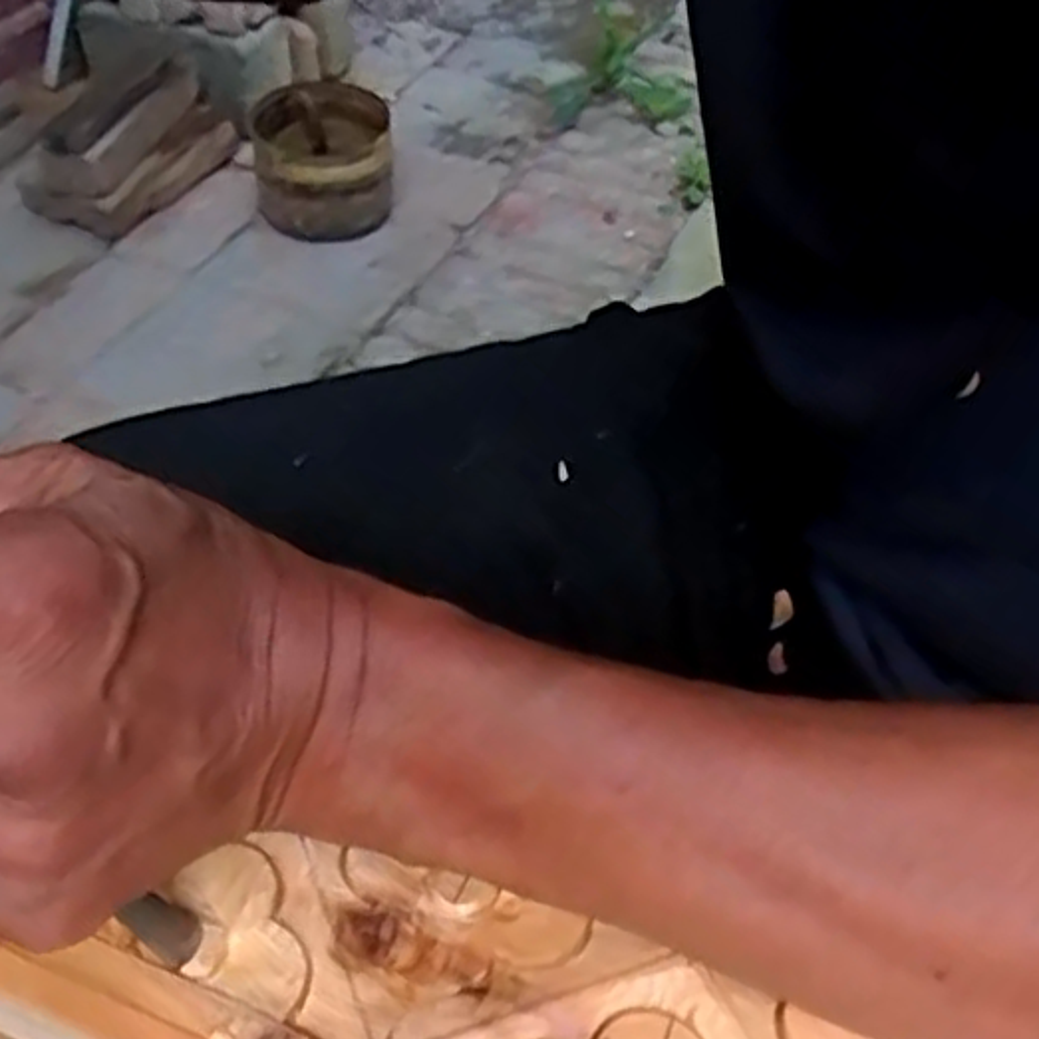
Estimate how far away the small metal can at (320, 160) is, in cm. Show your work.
Endpoints: (322, 79), (322, 241)
Real size ≈ 18.5 cm
Apparent size = 241 - 79 = 162 px
Focal length ≈ 1150 px
Distance from the camera = focal length · real size / apparent size = 1150 · 18.5 / 162 = 131.3 cm
